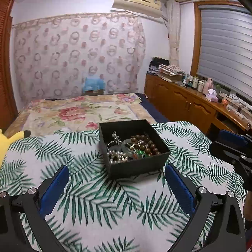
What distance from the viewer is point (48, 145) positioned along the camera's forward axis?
10.70 inches

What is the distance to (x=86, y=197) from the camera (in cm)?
18.1

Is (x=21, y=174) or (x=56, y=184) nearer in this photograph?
(x=56, y=184)

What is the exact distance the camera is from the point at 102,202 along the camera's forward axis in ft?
0.583

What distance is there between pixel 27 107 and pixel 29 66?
0.999m

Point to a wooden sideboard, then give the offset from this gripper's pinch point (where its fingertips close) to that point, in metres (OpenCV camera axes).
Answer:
[195,101], offset (0.840, -0.346, 1.109)

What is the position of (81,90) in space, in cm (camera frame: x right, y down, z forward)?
(-76.3, -63.2, 190.9)

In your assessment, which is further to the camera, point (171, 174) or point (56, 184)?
point (171, 174)

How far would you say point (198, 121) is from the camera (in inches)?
47.58

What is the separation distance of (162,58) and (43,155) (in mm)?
2405

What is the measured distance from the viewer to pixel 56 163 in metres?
0.232

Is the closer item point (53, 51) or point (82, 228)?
point (82, 228)

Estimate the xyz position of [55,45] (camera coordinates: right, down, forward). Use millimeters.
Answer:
(-1080, -1301, 1323)

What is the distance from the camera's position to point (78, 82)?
5.990 feet

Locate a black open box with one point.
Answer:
[137,166]

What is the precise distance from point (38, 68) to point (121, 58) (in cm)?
142.8

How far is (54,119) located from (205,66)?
6.918 ft

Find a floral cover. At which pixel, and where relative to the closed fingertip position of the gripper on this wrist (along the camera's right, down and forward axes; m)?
(82, 112), offset (-0.384, -0.168, 0.913)

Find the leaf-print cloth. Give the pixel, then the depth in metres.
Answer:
[88, 193], 0.188 metres

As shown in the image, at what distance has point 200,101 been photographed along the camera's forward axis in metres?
1.167

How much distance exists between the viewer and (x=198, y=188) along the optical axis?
0.214 feet
